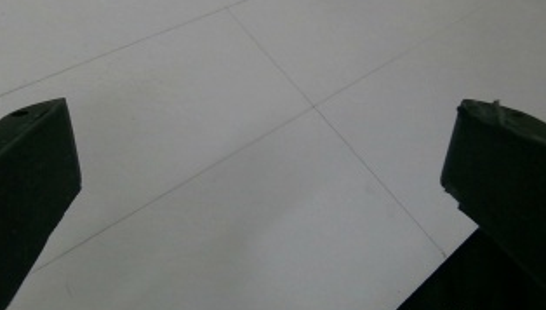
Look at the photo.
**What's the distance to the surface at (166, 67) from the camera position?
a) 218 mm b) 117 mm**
a

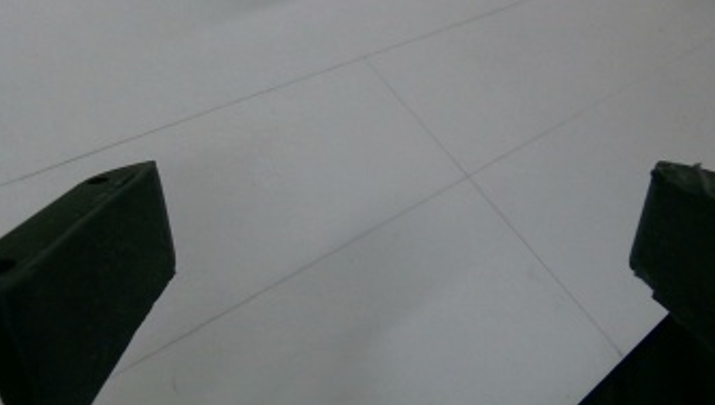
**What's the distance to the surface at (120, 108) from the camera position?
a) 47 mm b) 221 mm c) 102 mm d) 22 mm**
b

